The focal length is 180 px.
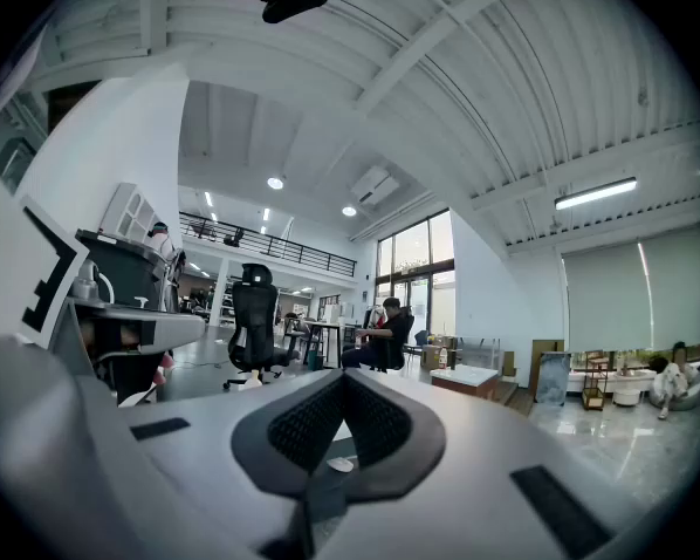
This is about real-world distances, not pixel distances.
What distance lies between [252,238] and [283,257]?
4.437 ft

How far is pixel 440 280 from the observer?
458.5 cm

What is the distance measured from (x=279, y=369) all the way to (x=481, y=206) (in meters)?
3.01

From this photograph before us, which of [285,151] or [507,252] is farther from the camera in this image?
[285,151]

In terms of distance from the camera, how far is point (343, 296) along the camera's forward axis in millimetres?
7652

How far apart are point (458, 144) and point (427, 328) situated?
430.9 centimetres

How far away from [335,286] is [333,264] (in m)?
0.98

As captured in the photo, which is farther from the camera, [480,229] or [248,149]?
[248,149]

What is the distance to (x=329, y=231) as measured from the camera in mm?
7187

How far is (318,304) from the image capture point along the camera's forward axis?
25.415 feet

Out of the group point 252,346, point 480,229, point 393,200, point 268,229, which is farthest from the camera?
point 268,229

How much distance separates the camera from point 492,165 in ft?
4.81

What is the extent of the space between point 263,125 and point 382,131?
4.76m

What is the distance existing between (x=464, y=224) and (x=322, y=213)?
5.00 meters

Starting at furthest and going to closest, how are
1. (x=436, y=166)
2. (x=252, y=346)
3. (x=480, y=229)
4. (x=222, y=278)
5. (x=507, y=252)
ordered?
(x=222, y=278) > (x=507, y=252) > (x=480, y=229) > (x=436, y=166) > (x=252, y=346)

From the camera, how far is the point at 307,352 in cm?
274.7

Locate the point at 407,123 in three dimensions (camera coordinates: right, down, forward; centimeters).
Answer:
(53.7, -142.3, 127.0)

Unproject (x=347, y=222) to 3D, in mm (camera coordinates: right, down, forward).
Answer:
(-114, -2425, 7189)

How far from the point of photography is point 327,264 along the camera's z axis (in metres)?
6.95

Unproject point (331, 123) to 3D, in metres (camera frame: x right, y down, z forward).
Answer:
(-0.140, -1.295, 1.182)

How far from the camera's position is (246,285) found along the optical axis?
1270mm

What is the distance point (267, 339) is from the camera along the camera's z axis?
4.091 ft

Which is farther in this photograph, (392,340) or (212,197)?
(212,197)
